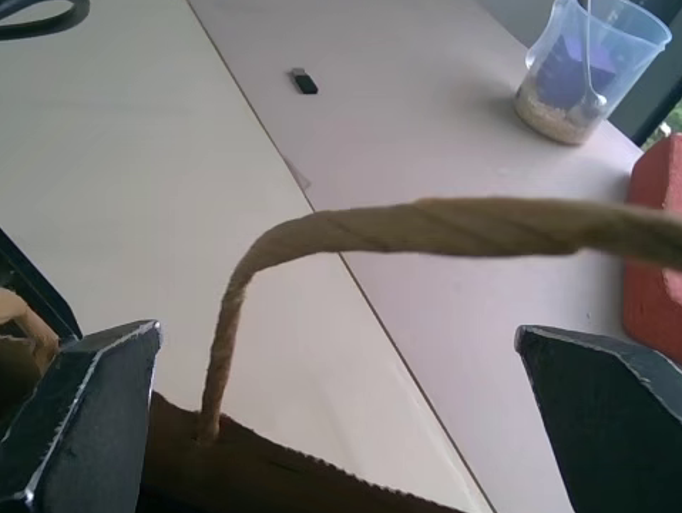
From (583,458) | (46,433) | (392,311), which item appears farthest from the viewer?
(392,311)

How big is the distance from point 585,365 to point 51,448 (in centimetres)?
7.4

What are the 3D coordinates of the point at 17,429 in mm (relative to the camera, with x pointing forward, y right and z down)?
(60, -37, 20)

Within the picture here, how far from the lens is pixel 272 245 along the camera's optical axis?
8.5 cm

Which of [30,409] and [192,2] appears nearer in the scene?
[30,409]

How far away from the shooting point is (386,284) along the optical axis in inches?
13.46

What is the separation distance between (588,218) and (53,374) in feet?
0.220

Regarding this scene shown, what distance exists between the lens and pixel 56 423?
0.061 metres

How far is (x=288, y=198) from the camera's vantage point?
37.4cm

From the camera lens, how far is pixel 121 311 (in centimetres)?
26.9

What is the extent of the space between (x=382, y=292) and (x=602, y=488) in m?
0.256

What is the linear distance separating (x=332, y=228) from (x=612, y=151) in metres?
0.589

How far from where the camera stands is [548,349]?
0.097m

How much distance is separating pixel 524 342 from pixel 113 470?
7.4cm

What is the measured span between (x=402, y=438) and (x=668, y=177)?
0.337m

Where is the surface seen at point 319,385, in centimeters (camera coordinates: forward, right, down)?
(28.0, -1.1, 6.5)

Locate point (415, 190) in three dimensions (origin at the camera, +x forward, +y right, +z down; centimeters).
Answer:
(42.3, 5.4, -4.9)

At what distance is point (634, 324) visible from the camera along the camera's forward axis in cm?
37.6

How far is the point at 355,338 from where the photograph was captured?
0.307m

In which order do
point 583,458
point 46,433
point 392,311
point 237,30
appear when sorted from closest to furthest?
1. point 46,433
2. point 583,458
3. point 392,311
4. point 237,30

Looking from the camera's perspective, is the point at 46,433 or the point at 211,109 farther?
the point at 211,109

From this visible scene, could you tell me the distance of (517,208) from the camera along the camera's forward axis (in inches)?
2.66

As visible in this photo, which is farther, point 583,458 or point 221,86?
point 221,86
